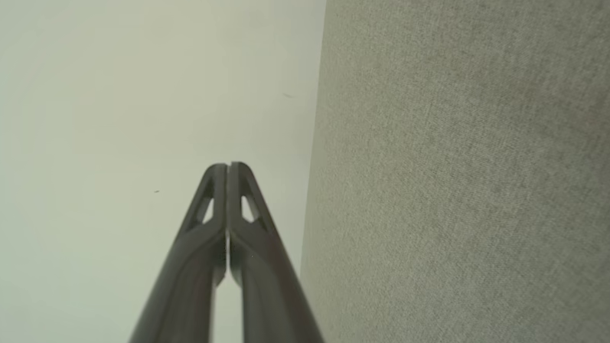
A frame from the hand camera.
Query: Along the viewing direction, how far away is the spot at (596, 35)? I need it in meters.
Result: 0.148 m.
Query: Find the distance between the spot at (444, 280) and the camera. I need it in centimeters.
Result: 23.3 cm.
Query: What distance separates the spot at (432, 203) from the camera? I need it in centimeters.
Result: 24.0 cm.
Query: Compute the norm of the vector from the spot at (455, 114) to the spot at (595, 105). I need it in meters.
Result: 0.072 m.
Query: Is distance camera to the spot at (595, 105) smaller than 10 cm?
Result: No.
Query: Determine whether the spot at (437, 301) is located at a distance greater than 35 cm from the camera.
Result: No.
